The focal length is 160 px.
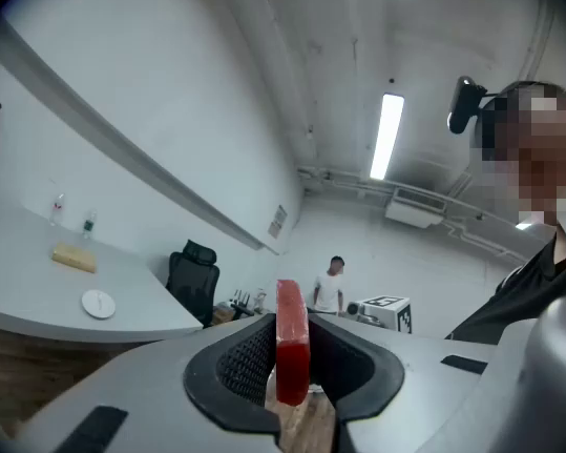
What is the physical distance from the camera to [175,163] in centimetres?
110.1

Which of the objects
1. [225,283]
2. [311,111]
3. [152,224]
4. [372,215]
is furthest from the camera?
[372,215]

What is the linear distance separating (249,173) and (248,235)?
0.917 m

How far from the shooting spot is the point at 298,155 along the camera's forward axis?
8.729 ft

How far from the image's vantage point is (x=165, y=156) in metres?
1.007

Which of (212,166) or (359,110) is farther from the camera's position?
(359,110)

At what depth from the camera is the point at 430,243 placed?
241.1 centimetres

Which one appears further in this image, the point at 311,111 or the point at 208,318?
the point at 311,111

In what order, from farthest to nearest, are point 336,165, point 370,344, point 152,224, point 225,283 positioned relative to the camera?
point 336,165, point 225,283, point 152,224, point 370,344

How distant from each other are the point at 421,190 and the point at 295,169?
215.1 centimetres

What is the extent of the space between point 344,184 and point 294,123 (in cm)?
142.0

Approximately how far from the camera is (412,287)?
223.9cm

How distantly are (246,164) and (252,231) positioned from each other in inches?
35.85

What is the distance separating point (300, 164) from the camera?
2.849 meters

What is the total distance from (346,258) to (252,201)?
1980 millimetres

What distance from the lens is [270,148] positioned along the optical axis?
2.127 meters

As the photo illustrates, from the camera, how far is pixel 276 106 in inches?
76.67

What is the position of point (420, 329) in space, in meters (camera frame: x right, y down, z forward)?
(2.413, 1.762, 1.900)

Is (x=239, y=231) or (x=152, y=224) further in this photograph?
(x=239, y=231)

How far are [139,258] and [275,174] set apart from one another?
2.021 metres

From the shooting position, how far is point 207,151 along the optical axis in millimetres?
1328

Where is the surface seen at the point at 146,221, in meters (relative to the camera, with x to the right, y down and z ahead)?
(-1.145, -0.062, 1.106)

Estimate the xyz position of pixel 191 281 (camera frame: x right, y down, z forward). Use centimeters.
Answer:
(-78.7, 45.8, 120.8)
